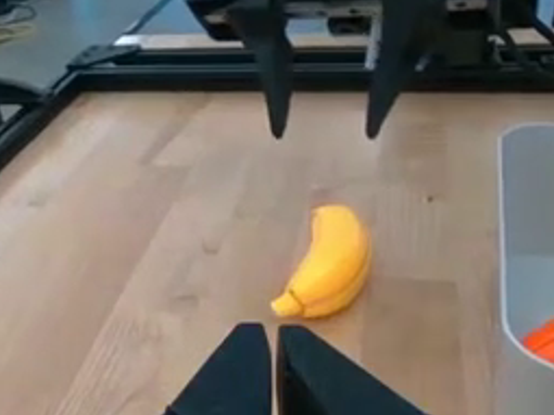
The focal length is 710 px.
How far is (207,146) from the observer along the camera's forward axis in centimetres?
56.5

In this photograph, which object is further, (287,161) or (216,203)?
(287,161)

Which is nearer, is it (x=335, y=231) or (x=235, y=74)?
(x=335, y=231)

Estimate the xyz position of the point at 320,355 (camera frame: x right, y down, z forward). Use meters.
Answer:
(0.005, 0.020, 0.093)

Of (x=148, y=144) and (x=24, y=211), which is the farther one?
(x=148, y=144)

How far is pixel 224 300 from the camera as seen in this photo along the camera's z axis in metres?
0.395

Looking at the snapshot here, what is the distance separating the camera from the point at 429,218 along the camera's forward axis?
0.458 m

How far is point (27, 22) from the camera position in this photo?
3.737m

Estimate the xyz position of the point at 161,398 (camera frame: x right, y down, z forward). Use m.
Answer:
(-0.056, 0.092, 0.331)

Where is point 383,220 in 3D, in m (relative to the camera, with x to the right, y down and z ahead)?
(0.066, 0.009, 0.458)

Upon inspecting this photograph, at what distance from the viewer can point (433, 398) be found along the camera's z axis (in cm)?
32.5

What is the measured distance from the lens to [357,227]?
1.337ft

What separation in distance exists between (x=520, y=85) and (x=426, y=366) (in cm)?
35.6

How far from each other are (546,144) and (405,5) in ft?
0.343

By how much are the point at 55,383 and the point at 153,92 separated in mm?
388

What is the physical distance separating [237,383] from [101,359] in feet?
0.960

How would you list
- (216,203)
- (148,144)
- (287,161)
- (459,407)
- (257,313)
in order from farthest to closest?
(148,144)
(287,161)
(216,203)
(257,313)
(459,407)

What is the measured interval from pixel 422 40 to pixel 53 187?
0.285 meters

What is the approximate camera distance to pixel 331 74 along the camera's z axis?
0.645 meters

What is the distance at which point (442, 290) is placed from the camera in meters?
0.394

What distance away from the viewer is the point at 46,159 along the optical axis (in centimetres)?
56.2

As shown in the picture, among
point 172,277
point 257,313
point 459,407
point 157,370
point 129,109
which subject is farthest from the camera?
point 129,109

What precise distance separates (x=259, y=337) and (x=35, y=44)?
3593mm
